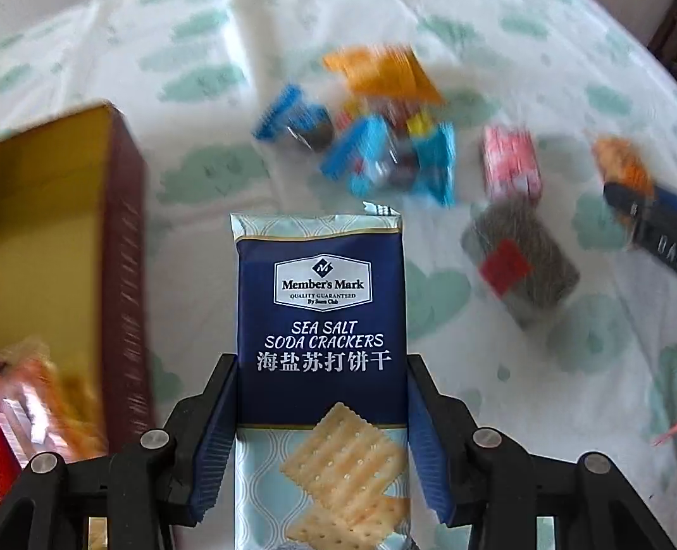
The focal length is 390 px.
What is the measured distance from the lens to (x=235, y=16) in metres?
0.272

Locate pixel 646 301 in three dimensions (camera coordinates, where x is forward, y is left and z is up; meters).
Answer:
(0.194, -0.200, -0.018)

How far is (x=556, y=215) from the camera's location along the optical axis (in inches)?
8.47

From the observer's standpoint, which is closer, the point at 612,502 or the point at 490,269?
the point at 612,502

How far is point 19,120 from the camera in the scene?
9.29 inches

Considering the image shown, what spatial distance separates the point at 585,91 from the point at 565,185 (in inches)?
5.70

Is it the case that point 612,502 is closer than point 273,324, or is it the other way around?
point 612,502

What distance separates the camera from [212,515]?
5.56 inches

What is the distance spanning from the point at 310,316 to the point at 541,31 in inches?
16.46

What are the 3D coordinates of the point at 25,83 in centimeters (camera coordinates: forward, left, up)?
(25.9, 31.0, 19.0)

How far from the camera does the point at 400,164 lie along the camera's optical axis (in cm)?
19.5

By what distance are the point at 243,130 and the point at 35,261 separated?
15.6 cm

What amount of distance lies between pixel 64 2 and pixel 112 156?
3.664 feet

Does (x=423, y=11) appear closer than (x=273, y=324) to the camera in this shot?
No

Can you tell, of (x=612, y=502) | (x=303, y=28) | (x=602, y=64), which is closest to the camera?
(x=612, y=502)

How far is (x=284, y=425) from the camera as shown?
10.3 cm

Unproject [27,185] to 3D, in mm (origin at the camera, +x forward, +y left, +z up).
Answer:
(201, 214, 61)

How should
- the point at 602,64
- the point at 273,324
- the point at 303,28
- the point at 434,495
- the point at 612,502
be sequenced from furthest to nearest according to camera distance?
the point at 602,64 → the point at 303,28 → the point at 273,324 → the point at 434,495 → the point at 612,502

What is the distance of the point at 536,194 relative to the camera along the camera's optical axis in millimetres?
196

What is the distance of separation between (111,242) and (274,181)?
9.8cm

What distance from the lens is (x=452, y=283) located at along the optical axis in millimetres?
193

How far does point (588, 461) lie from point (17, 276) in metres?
0.278

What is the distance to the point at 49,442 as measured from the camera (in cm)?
12.5
